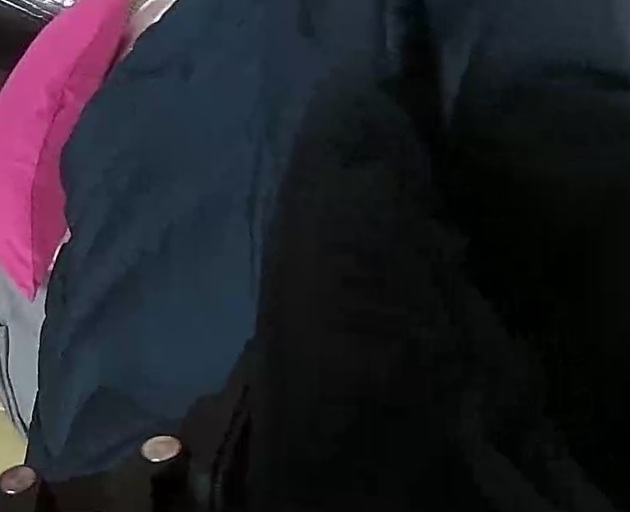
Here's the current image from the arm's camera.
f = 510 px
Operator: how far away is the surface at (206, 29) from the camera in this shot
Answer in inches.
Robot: 8.7
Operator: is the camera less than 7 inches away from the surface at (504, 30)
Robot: yes
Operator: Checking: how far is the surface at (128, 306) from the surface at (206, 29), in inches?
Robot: 5.2
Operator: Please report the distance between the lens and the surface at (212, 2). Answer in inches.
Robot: 8.8
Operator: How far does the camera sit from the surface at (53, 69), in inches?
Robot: 19.8
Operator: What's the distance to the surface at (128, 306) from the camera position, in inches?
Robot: 7.5
